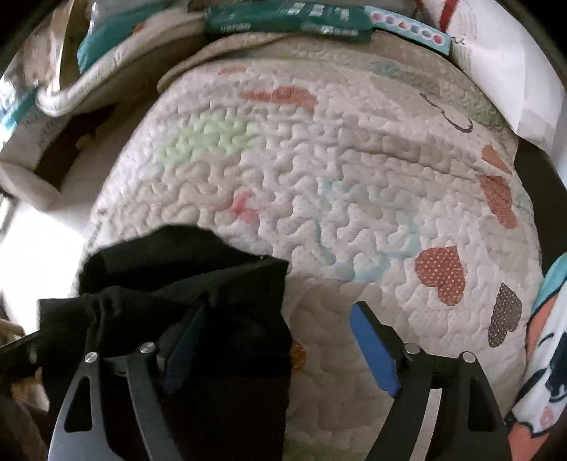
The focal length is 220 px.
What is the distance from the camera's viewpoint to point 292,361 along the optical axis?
0.130m

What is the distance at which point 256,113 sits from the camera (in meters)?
0.201

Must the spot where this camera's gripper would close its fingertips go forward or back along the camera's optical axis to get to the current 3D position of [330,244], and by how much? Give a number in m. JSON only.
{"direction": "forward", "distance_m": 0.033}

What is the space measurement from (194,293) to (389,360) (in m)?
0.101

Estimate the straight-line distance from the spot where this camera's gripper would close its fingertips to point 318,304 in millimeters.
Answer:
31

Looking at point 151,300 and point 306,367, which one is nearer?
point 151,300

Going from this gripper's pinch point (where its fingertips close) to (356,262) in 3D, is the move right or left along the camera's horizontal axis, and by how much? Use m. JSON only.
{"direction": "right", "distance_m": 0.056}

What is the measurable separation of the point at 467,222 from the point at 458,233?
25mm

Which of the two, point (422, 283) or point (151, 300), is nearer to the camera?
point (151, 300)

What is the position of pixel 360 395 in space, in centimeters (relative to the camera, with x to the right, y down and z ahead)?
(5.7, 10.7, 12.0)

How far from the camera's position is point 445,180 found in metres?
0.188

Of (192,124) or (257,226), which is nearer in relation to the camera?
(257,226)

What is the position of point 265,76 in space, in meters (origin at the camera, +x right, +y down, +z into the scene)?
(-0.021, -0.237, 0.241)

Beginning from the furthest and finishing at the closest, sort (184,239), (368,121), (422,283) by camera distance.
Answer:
1. (368,121)
2. (422,283)
3. (184,239)

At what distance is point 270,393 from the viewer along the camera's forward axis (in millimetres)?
107

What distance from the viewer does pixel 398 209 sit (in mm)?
176

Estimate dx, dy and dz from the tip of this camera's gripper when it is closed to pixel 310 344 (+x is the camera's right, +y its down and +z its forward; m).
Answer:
(0.019, 0.031, 0.007)

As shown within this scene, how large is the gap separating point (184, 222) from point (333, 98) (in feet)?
0.740

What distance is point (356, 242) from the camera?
0.164 meters

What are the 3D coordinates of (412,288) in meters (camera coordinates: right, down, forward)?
(0.107, 0.035, 0.151)

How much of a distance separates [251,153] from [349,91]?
0.180 meters

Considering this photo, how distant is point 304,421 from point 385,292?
112mm

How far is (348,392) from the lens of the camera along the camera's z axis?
4.79 inches

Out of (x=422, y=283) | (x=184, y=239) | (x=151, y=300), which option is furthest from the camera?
(x=422, y=283)

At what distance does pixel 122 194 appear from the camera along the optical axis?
17.3 cm

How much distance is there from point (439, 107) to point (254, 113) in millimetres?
316

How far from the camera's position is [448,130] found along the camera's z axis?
21.8 cm
